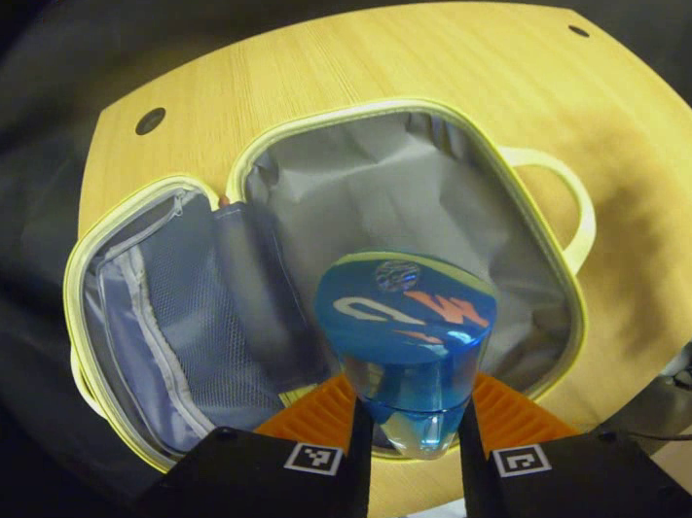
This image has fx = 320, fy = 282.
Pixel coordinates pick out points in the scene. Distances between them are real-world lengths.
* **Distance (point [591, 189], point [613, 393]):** 297 mm
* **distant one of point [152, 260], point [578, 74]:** Point [578, 74]
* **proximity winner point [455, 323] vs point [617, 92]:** Point [455, 323]
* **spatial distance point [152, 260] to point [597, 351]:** 474 mm
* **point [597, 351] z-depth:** 241 mm
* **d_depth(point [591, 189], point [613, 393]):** 77 mm
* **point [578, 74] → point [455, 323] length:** 630 mm
